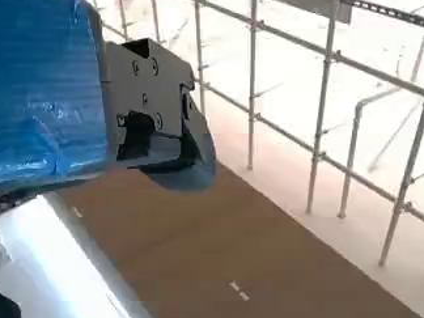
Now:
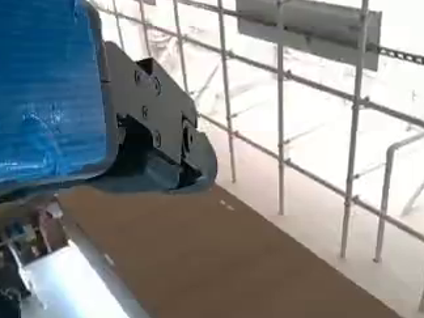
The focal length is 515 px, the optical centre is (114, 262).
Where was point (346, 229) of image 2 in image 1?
[312, 185]
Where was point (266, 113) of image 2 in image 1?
[237, 64]
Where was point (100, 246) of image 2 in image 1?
[67, 199]
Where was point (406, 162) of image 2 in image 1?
[373, 118]
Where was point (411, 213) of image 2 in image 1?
[376, 171]
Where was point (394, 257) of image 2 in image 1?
[358, 213]
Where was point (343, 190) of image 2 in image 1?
[311, 146]
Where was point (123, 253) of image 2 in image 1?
[91, 206]
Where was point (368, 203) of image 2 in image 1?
[335, 159]
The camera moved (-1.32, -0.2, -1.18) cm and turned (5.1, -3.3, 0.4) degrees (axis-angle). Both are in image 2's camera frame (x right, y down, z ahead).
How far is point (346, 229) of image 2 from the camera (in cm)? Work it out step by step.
Same point in image 1: (312, 185)
Lens distortion: small
Corrected for the turn = (312, 185) rotated by (-5.1, 3.3, -0.4) degrees = (344, 229)
Disparity in x = 344 − 346 = -2 px, too small to triangulate
Depth by eye ≈ 300.6 cm
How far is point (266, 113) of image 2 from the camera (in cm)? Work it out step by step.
Same point in image 1: (237, 64)
Lens distortion: small
Corrected for the turn = (237, 64) rotated by (-5.1, 3.3, -0.4) degrees = (263, 112)
Disparity in x = 263 − 266 = -3 px, too small to triangulate
Depth by eye ≈ 348.1 cm
